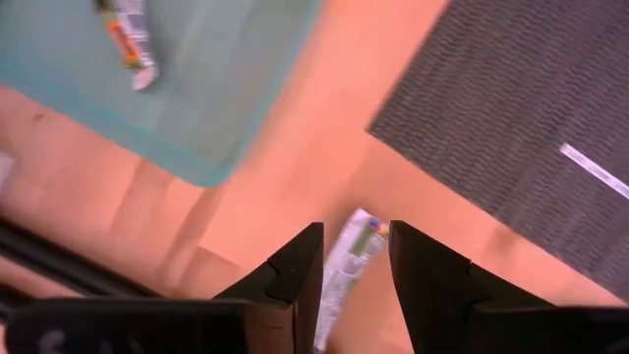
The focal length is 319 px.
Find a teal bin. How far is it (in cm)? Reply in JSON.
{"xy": [212, 98], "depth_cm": 27.5}
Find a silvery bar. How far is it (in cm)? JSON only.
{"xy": [346, 265], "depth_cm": 27.2}
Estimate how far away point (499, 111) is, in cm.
29.3
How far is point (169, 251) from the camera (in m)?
0.279
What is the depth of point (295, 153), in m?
0.283
